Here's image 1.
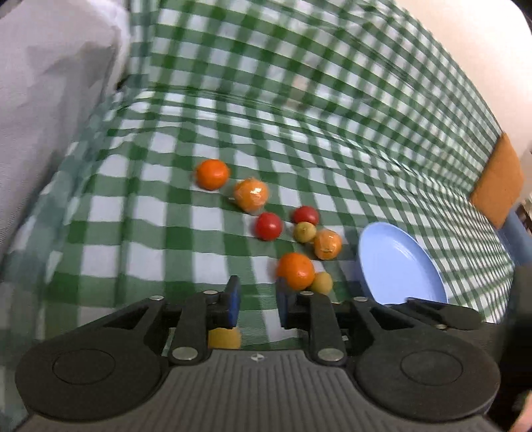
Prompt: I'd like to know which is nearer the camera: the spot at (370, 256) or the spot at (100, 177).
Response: the spot at (100, 177)

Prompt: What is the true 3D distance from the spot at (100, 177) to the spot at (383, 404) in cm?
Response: ~28.8 centimeters

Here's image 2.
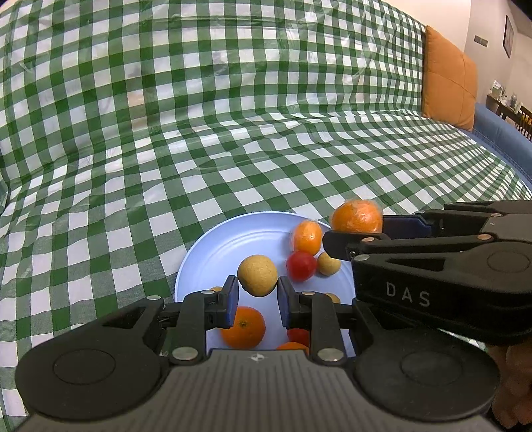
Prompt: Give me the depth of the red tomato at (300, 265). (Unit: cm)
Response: ~24.6 centimeters

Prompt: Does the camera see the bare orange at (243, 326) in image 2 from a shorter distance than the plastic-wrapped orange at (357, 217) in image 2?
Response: no

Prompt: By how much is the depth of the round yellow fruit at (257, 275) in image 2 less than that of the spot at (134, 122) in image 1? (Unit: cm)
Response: 17.4 centimeters

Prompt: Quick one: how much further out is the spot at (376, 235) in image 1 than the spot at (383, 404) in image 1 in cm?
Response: ~30.9 centimeters

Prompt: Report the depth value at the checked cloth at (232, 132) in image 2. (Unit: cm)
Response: ~46.6 centimeters

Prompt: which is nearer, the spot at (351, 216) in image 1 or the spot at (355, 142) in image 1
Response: the spot at (351, 216) in image 1

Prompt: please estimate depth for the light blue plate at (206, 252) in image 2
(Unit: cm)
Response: ~25.7 centimeters

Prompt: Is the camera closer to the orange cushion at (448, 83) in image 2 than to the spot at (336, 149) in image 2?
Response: no

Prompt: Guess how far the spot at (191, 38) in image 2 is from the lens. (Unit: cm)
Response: ~38.7 centimeters

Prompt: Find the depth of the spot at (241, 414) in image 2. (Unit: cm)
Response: ~4.0 centimeters

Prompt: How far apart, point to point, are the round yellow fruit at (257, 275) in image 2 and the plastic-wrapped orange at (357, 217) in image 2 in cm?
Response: ~7.7 centimeters

